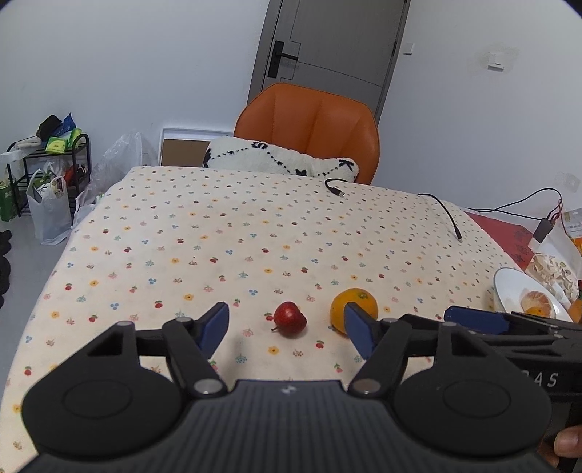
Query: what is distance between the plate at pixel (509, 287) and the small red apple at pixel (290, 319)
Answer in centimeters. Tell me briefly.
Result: They're about 33 cm apart.
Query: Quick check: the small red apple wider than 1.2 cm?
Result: yes
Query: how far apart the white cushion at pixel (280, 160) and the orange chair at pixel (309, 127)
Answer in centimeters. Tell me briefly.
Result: Close to 19 cm.
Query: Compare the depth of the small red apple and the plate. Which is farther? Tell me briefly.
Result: It's the plate.
